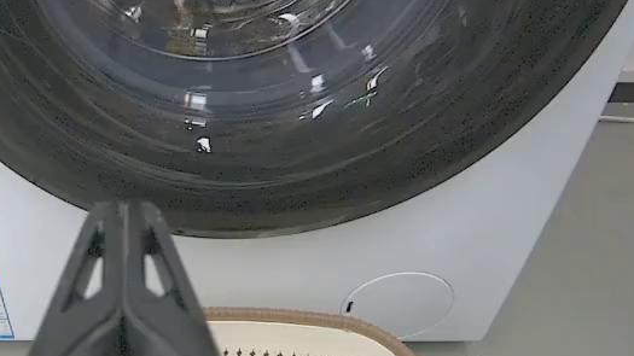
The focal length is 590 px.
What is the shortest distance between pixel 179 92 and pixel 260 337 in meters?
0.240

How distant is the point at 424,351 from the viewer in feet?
2.416

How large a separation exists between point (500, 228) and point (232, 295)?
258mm

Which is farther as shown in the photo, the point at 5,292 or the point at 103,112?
the point at 5,292

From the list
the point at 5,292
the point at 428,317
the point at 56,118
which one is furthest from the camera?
the point at 428,317

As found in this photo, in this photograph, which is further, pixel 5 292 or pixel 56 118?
pixel 5 292

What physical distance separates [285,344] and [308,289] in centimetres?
7.2

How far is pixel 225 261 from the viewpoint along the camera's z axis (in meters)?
0.570

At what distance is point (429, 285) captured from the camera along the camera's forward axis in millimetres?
645

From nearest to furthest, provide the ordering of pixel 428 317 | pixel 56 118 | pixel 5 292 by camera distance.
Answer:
pixel 56 118 < pixel 5 292 < pixel 428 317

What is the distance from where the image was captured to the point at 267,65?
0.493 metres

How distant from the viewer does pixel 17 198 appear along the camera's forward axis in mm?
478

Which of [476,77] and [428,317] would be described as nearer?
[476,77]

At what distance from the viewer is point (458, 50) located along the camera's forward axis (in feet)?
1.466

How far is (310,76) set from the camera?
49.1cm

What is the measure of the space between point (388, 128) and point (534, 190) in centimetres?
18.2

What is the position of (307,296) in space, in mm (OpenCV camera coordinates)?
(-12, 123, 623)

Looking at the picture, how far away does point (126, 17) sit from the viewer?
444mm

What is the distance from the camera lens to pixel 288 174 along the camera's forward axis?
476 mm

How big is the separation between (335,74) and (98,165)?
0.657ft

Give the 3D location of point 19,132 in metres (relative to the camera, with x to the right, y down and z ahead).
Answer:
(-0.221, -0.035, 0.407)

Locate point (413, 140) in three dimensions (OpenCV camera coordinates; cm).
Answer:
(6.7, -2.7, 47.6)

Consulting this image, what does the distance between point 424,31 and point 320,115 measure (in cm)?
9.2
